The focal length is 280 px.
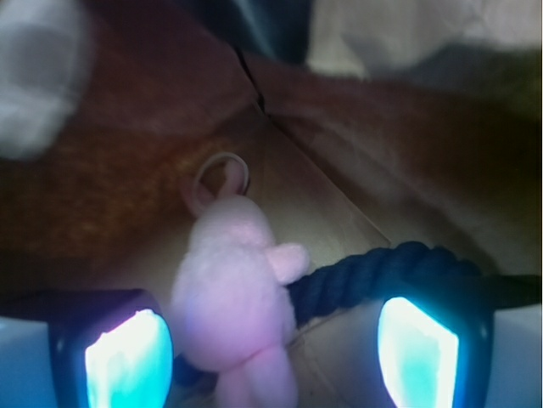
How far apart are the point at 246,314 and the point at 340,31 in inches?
2.73

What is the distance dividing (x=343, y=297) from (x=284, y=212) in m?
0.05

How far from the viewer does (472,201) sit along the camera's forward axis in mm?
98

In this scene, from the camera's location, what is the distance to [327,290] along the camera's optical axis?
10.1 cm

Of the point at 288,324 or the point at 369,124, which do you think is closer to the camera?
the point at 288,324

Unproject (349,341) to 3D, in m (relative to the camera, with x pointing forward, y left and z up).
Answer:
(0.111, -0.037, -0.054)

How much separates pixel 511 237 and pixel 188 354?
0.383 ft

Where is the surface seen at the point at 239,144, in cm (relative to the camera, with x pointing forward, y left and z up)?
(14.5, 0.9, 3.3)

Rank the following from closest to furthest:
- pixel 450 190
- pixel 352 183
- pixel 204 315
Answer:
pixel 204 315 < pixel 450 190 < pixel 352 183

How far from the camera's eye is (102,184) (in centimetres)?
12.7

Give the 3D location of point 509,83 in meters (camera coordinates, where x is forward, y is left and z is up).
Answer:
(0.043, -0.043, 0.021)

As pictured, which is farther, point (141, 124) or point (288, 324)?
point (141, 124)

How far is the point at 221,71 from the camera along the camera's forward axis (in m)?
0.10

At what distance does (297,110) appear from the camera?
12.0 cm

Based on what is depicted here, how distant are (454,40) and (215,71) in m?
0.08

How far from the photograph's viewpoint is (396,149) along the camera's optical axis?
110 millimetres

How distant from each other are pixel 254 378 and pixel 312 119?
10.4cm

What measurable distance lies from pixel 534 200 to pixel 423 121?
0.04 meters

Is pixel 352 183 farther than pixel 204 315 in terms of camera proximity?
Yes

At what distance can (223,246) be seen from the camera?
90mm

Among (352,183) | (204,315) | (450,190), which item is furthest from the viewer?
(352,183)

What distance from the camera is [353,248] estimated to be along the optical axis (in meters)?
0.12

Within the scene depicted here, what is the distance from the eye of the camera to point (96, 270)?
5.65 inches
